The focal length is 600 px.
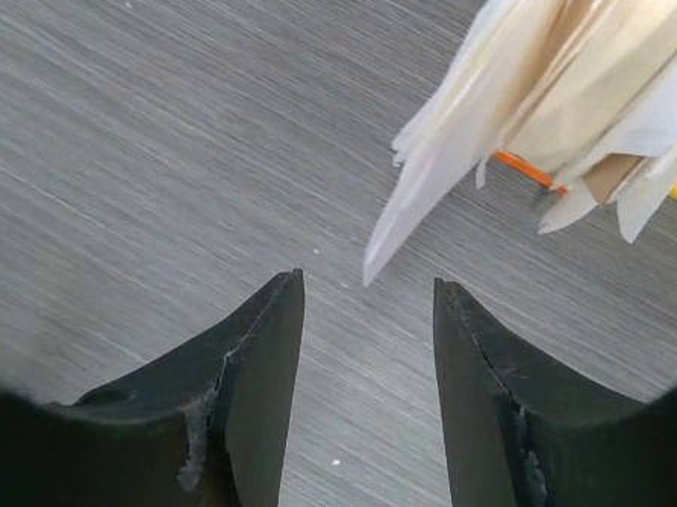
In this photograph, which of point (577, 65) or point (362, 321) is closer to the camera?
point (577, 65)

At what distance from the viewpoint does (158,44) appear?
0.958 ft

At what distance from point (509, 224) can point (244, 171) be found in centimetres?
13.1

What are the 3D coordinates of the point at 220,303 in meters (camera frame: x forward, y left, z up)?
(0.305, 0.059, -0.025)

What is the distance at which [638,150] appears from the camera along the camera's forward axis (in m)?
0.157

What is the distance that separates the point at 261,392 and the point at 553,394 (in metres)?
0.048

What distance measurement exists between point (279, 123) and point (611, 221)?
0.543ft

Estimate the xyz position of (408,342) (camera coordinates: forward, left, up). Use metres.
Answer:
(0.293, -0.035, -0.044)

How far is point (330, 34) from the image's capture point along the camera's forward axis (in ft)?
0.915

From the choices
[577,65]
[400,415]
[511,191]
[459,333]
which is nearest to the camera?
[459,333]

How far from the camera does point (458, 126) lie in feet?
0.590

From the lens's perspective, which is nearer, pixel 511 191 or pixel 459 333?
pixel 459 333

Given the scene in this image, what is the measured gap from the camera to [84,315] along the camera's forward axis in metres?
0.316

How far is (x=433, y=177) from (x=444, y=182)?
0.051ft

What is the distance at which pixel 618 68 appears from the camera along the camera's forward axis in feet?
0.616

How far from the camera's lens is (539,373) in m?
0.086

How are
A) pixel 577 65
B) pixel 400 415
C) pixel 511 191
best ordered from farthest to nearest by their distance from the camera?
pixel 400 415 → pixel 511 191 → pixel 577 65

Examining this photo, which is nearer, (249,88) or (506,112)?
(506,112)

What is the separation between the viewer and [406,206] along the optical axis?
0.652 feet

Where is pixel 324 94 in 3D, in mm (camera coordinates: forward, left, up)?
(283, 6, 77)

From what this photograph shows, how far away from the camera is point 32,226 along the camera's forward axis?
31.4 cm

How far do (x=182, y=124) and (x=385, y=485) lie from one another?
0.207m

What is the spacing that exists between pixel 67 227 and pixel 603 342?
274mm
